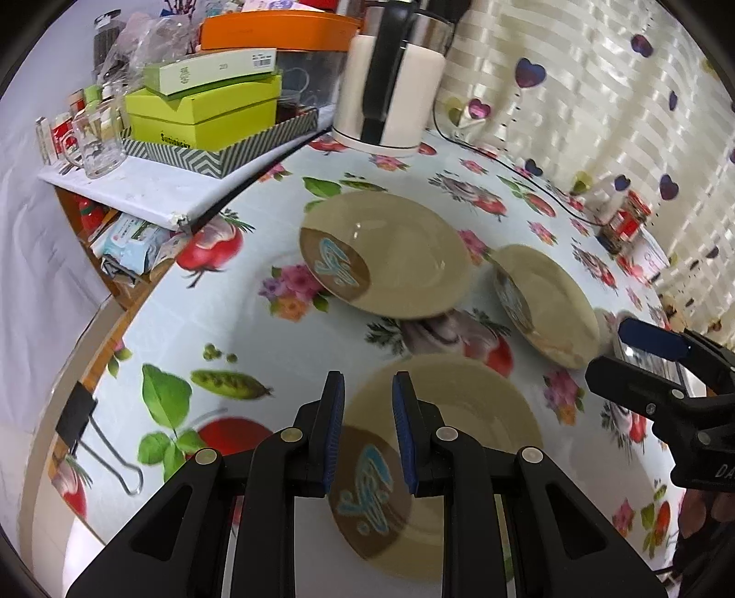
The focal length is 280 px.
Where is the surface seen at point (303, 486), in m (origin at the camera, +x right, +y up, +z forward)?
(-0.017, -0.048, 0.065)

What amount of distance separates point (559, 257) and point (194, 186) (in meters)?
0.476

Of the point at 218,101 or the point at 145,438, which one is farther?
the point at 218,101

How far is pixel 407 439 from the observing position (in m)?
0.080

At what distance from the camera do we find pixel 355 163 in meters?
0.335

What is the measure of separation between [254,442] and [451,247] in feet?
0.733

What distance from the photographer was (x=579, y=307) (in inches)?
9.78

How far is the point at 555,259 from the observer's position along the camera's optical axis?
31.1 centimetres

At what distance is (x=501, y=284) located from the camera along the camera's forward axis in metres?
0.228

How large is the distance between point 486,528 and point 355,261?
0.202 meters

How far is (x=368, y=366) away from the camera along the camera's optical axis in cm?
18.4

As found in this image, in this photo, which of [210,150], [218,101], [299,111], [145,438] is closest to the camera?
[145,438]

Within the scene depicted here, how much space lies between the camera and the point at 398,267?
0.231 m

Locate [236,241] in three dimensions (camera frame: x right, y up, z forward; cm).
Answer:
(-11.2, 5.9, 22.4)

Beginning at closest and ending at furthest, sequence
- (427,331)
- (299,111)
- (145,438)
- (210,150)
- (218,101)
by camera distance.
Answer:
(145,438) → (427,331) → (218,101) → (210,150) → (299,111)

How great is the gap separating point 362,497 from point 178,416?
121mm

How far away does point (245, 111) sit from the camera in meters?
0.279

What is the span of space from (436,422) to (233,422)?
0.402 ft

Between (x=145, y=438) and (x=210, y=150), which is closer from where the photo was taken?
(x=145, y=438)

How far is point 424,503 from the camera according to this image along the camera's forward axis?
13.5 cm

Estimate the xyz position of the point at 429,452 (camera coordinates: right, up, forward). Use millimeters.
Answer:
(19, -41, 73)

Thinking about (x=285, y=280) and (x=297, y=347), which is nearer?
(x=297, y=347)

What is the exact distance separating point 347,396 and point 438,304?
3.67 inches
